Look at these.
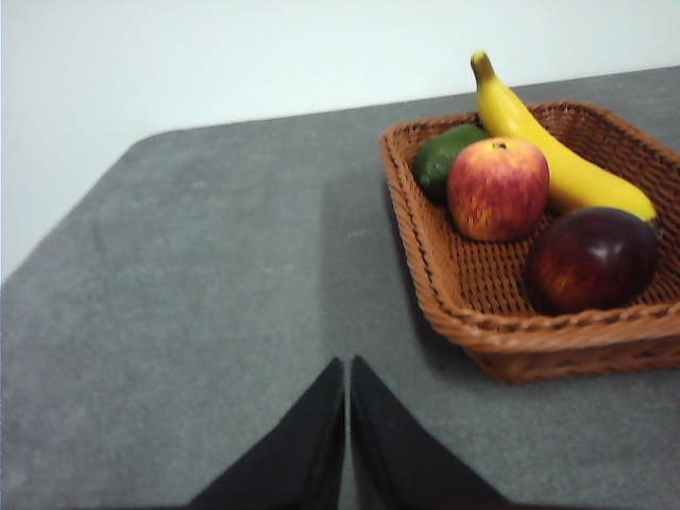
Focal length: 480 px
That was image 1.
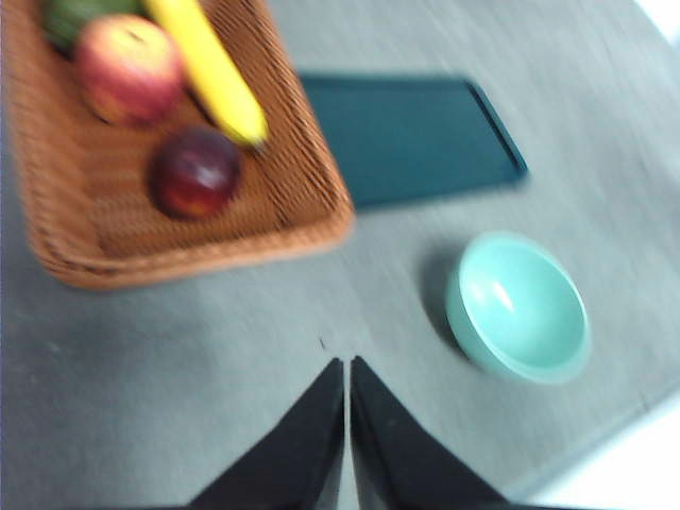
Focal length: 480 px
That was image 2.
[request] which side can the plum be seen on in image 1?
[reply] Right.
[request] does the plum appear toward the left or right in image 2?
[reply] Left.
